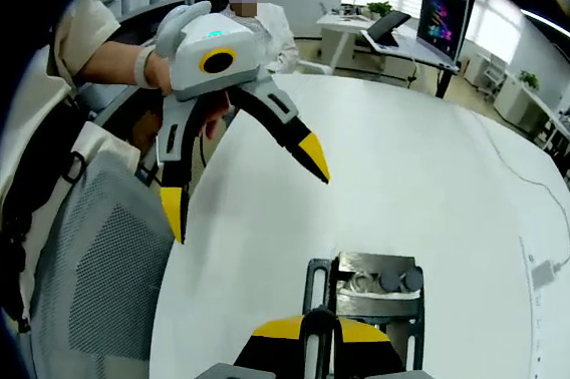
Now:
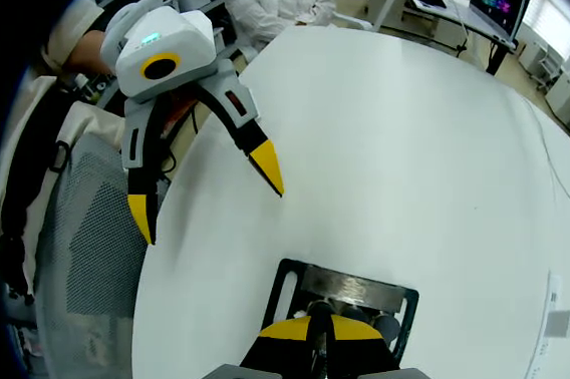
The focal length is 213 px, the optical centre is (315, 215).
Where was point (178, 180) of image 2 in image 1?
[194, 208]
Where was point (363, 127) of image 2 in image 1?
[349, 153]
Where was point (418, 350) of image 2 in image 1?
[436, 312]
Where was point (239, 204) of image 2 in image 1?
[260, 220]
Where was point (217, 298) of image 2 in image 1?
[252, 305]
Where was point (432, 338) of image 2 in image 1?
[443, 300]
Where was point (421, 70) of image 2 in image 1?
[384, 103]
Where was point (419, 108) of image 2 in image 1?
[388, 134]
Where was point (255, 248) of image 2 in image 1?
[283, 254]
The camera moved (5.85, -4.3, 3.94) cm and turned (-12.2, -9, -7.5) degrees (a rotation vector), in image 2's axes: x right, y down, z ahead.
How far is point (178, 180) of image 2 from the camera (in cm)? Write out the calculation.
In image 1: (194, 208)
Lens distortion: too large to triangulate
Depth by eye ≈ 23.5 cm
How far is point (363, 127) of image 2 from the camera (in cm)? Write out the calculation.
In image 1: (349, 153)
Lens distortion: too large to triangulate
Depth by eye ≈ 24.1 cm
